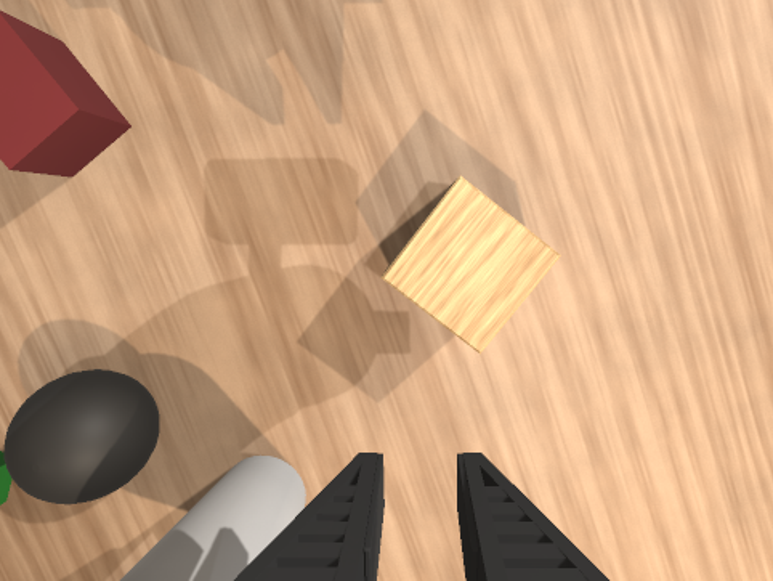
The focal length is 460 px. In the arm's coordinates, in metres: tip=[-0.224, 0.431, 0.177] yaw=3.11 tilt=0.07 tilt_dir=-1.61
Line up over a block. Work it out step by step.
Block: at (470, 265)
Spot straight below the gripper: (419, 318)
Error right in the image ≈ 0.022 m
Error up in the image ≈ 0.035 m
Image right, in the arm's axes = (cos(yaw), sin(yaw)) = (cos(3.11), sin(3.11)) = (-1.000, 0.032)
Image up, in the arm's axes = (-sin(yaw), cos(yaw)) = (-0.032, -1.000)
Move = error right · image right + error up · image up = 0.022 · (-1.000, 0.032) + 0.035 · (-0.032, -1.000) = (-0.023, -0.034) m
Goal = tip + move = (-0.224, 0.431) + (-0.023, -0.034) = (-0.247, 0.397) m
Length of the move = √((-0.023)² + (-0.034)²) = 0.041 m
Lined up already (within 0.02 m)? 0.041 ≥ 0.02, so no
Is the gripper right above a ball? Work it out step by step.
Ball: at (82, 437)
Spot straight below the gripper: (419, 318)
Error right in the image ≈ -0.149 m
Error up in the image ≈ -0.041 m
Image right, in the arm's axes = (cos(yaw), sin(yaw)) = (cos(3.11), sin(3.11)) = (-1.000, 0.032)
Image up, in the arm's axes = (-sin(yaw), cos(yaw)) = (-0.032, -1.000)
Move = error right · image right + error up · image up = -0.149 · (-1.000, 0.032) + (-0.041) · (-0.032, -1.000) = (0.150, 0.036) m
Goal = tip + move = (-0.224, 0.431) + (0.150, 0.036) = (-0.074, 0.467) m
Length of the move = √(0.150² + 0.036²) = 0.154 m
Lined up (within 0.02 m)? 0.154 ≥ 0.02, so no
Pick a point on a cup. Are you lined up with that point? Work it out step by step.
Cup: at (226, 525)
Spot straight below the gripper: (419, 318)
Error right in the image ≈ -0.082 m
Error up in the image ≈ -0.074 m
Image right, in the arm's axes = (cos(yaw), sin(yaw)) = (cos(3.11), sin(3.11)) = (-1.000, 0.032)
Image up, in the arm's axes = (-sin(yaw), cos(yaw)) = (-0.032, -1.000)
Move = error right · image right + error up · image up = -0.082 · (-1.000, 0.032) + (-0.074) · (-0.032, -1.000) = (0.084, 0.071) m
Goal = tip + move = (-0.224, 0.431) + (0.084, 0.071) = (-0.140, 0.502) m
Length of the move = √(0.084² + 0.071²) = 0.110 m
Lined up (within 0.02 m)? 0.110 ≥ 0.02, so no
